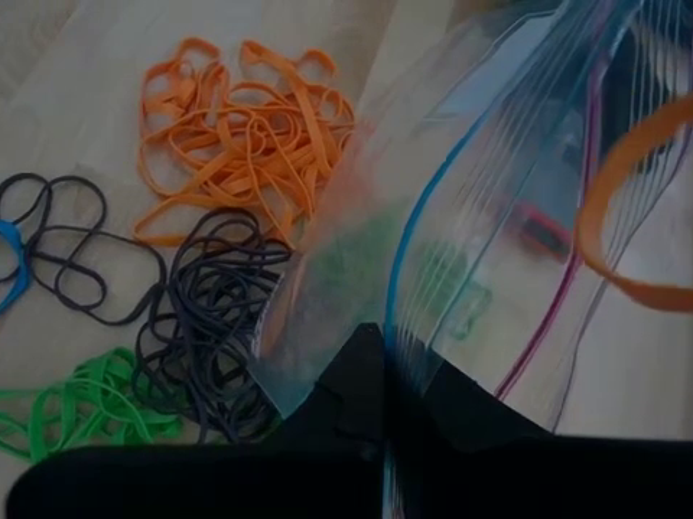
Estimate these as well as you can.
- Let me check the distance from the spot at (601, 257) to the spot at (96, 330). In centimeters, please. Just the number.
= 35.7
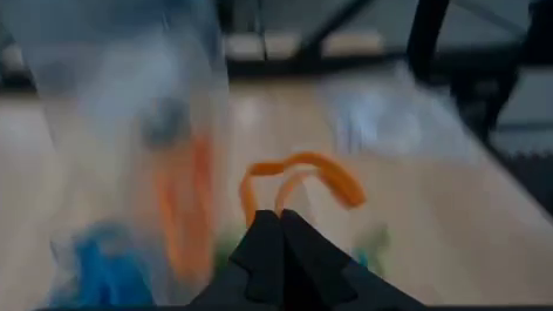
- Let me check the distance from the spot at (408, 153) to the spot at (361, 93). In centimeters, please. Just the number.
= 14.8
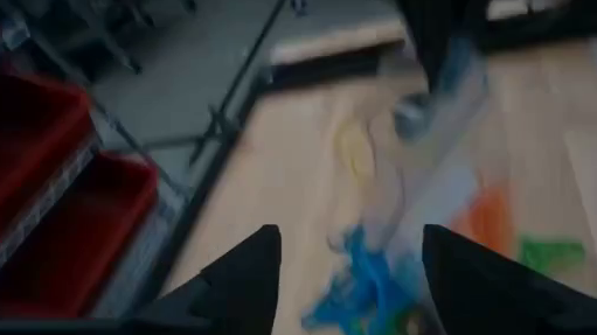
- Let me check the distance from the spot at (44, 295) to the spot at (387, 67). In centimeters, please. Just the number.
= 115.2
